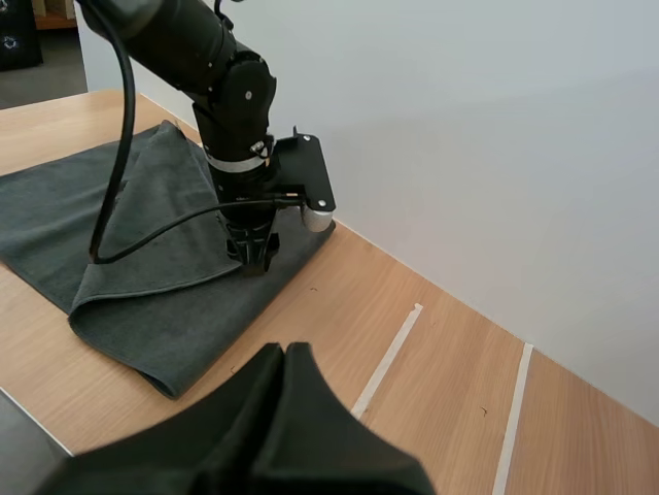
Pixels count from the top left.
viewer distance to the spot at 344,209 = 631 millimeters
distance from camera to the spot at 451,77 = 457 millimeters
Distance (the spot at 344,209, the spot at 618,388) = 461 millimeters
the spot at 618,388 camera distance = 542 millimeters
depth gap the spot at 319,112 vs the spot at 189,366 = 178 millimeters
